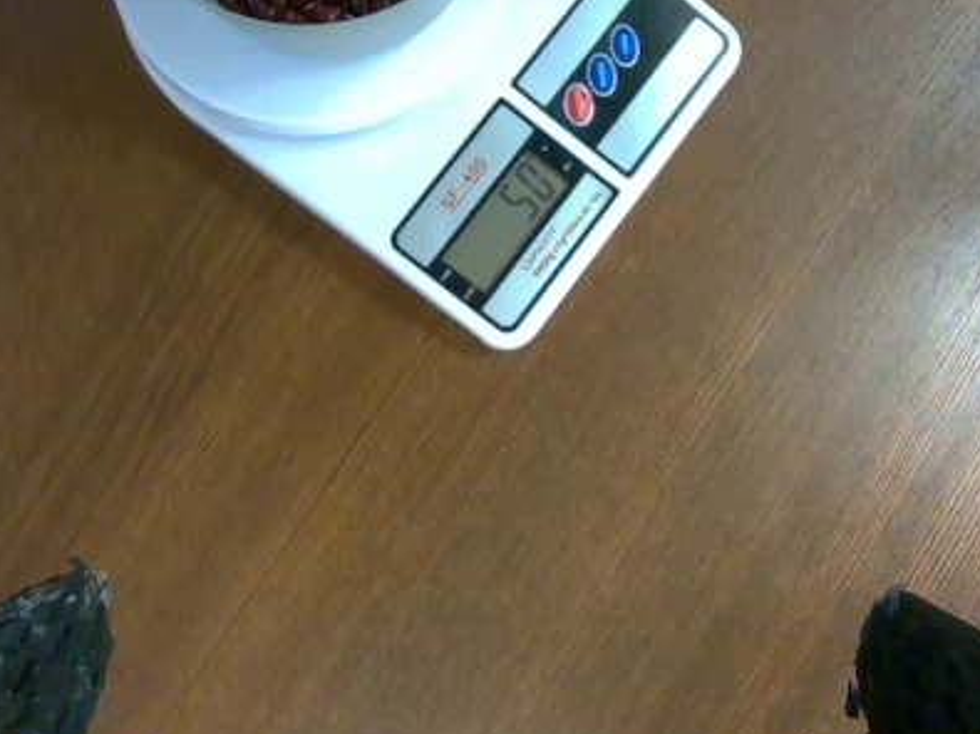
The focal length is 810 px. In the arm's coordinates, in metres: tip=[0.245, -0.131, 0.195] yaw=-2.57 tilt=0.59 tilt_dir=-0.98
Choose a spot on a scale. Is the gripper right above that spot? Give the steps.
Scale: pixel (472, 145)
Spot straight below the gripper: (503, 507)
Error right in the picture: about -0.012 m
Error up in the picture: about 0.130 m
Picture right, in the arm's axes = (cos(yaw), sin(yaw)) = (cos(-2.57), sin(-2.57)) = (-0.841, -0.541)
Picture up, in the arm's axes = (-sin(yaw), cos(yaw)) = (0.541, -0.841)
Move = error right * picture right + error up * picture up = -0.012 * (-0.841, -0.541) + 0.130 * (0.541, -0.841) = (0.080, -0.103) m
Target = tip + move = (0.245, -0.131) + (0.080, -0.103) = (0.325, -0.234) m
Distance to move = sqrt(0.080^2 + (-0.103)^2) = 0.130 m
Lined up (within 0.02 m)? 0.130 >= 0.02, so no
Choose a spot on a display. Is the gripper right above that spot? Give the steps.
Display: pixel (532, 189)
Spot straight below the gripper: (503, 507)
Error right in the picture: about 0.010 m
Error up in the picture: about 0.115 m
Picture right, in the arm's axes = (cos(yaw), sin(yaw)) = (cos(-2.57), sin(-2.57)) = (-0.841, -0.541)
Picture up, in the arm's axes = (-sin(yaw), cos(yaw)) = (0.541, -0.841)
Move = error right * picture right + error up * picture up = 0.010 * (-0.841, -0.541) + 0.115 * (0.541, -0.841) = (0.054, -0.102) m
Target = tip + move = (0.245, -0.131) + (0.054, -0.102) = (0.299, -0.233) m
Distance to move = sqrt(0.054^2 + (-0.102)^2) = 0.115 m
Lined up (within 0.02 m)? 0.115 >= 0.02, so no
